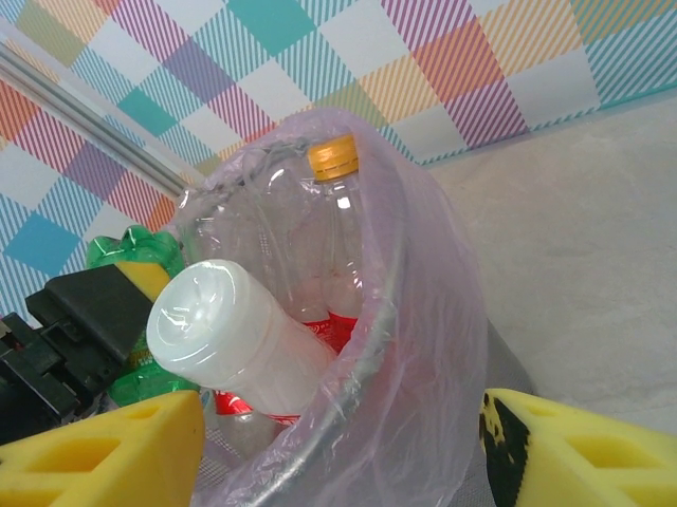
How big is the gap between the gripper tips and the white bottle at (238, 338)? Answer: 9cm.
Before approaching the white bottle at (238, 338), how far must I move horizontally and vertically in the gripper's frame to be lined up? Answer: The gripper should go 4cm to the left and 3cm down.
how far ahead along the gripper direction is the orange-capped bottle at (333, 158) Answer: Looks like 16cm.
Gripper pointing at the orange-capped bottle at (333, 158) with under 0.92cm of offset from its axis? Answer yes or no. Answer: No
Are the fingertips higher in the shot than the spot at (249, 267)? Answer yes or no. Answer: No.
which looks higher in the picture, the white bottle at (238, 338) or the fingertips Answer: In the picture, the white bottle at (238, 338) appears higher than the fingertips.
